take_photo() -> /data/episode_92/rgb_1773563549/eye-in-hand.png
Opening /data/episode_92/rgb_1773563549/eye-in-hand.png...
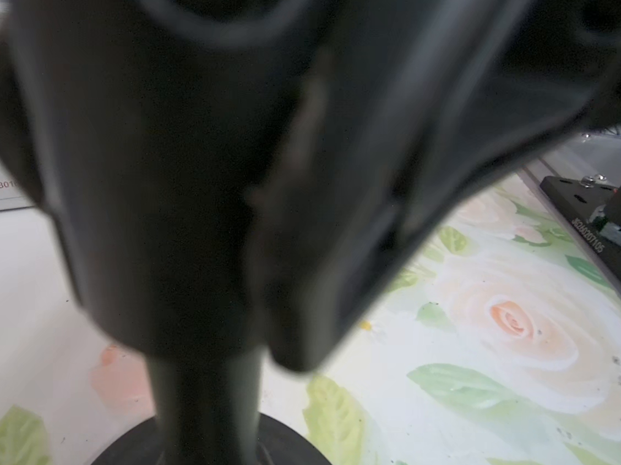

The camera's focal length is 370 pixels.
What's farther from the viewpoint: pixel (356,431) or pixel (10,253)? Pixel (10,253).
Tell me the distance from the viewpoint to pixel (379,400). Approx. 7.5 inches.
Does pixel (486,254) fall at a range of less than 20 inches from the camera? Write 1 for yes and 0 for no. 1
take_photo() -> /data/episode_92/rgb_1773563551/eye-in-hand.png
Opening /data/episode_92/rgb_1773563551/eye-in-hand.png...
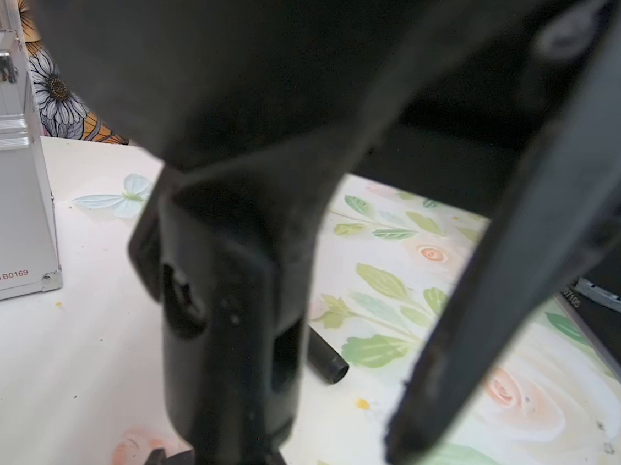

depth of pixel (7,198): Approx. 8.4 inches.
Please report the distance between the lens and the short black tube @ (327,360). Approx. 9.7 inches.
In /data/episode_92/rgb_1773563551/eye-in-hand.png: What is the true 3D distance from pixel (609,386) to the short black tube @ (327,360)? Approx. 7.6 inches.
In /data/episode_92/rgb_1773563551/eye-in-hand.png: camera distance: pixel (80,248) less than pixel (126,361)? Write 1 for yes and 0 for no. 0
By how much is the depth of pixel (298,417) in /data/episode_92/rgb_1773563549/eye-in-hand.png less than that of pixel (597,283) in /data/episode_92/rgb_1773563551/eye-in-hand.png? 7.8 inches.
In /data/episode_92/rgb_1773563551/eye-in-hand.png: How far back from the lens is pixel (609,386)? Approx. 11.8 inches.
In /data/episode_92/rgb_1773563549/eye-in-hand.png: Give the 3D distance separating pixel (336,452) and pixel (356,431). Approx. 0.6 inches.
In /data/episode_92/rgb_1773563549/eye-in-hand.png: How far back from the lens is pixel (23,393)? Approx. 5.5 inches.
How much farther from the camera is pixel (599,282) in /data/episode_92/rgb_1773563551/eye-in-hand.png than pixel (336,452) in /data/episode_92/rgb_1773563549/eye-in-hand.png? 8.1 inches.
